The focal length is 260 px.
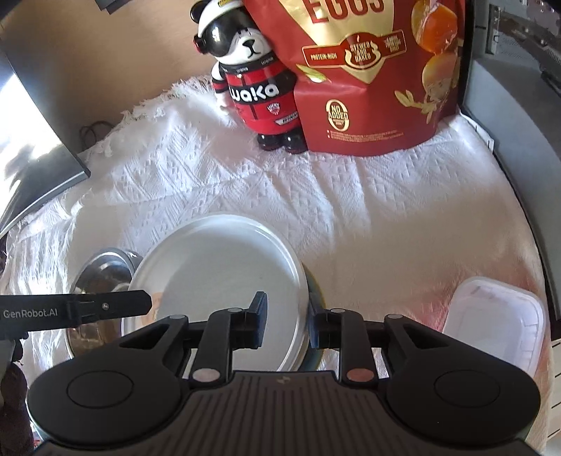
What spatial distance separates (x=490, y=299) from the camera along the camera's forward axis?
0.193 meters

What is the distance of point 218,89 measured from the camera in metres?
0.313

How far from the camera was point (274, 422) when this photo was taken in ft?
0.136

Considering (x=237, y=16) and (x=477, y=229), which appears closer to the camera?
(x=237, y=16)

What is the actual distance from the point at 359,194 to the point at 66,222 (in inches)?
21.21

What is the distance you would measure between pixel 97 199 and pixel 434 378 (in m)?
0.526

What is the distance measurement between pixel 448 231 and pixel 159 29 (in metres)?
0.497

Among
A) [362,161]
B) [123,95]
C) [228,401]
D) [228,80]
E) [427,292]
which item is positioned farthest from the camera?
[123,95]

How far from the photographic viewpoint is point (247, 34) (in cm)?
20.1

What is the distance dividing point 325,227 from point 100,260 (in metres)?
0.313

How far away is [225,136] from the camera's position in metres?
0.395

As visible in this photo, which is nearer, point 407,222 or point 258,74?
point 258,74

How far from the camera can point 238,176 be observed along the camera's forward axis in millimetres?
375

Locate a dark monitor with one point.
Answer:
(31, 168)

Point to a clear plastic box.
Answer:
(497, 322)

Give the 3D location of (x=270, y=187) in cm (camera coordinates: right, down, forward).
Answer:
(-1.7, -6.6, 34.9)

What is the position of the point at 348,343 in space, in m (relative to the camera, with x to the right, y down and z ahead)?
(0.019, 0.032, 0.071)

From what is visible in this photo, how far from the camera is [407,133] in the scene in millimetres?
296

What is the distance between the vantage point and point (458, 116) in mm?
296
